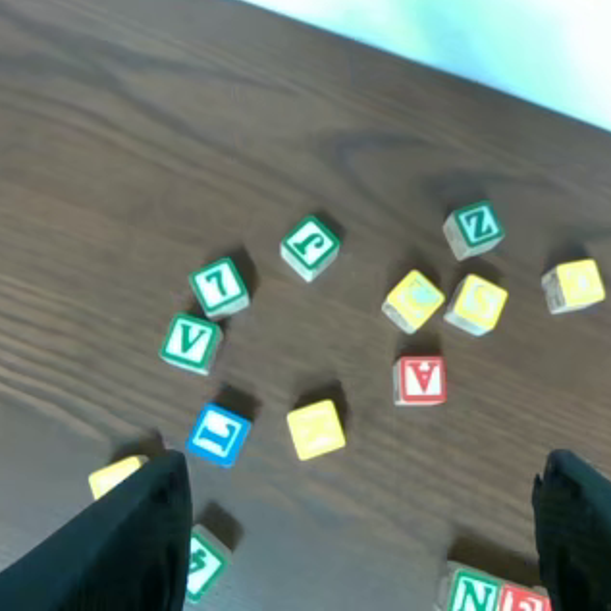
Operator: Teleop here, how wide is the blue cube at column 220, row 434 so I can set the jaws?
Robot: Something like 3.2 cm.
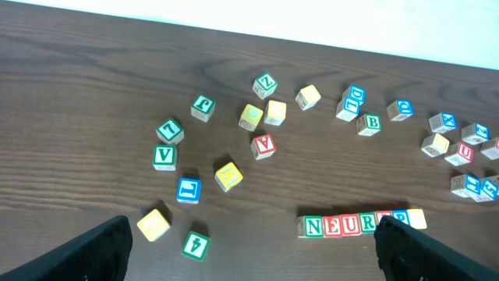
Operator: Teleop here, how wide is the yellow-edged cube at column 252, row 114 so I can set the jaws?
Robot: Something like 3.0 cm.
